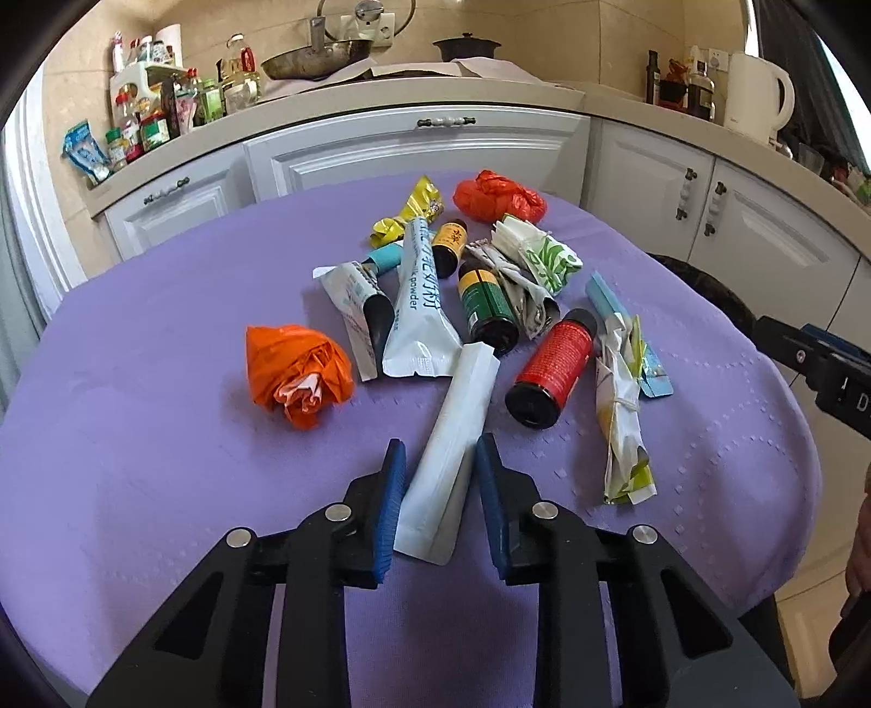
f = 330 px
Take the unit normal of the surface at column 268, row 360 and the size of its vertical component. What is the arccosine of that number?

44 deg

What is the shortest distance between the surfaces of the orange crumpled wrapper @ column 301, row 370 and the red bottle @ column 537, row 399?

5.9 centimetres

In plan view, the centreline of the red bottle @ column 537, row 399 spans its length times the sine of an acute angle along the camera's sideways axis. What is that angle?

41 deg

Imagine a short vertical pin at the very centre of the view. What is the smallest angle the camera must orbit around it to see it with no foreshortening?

44 deg

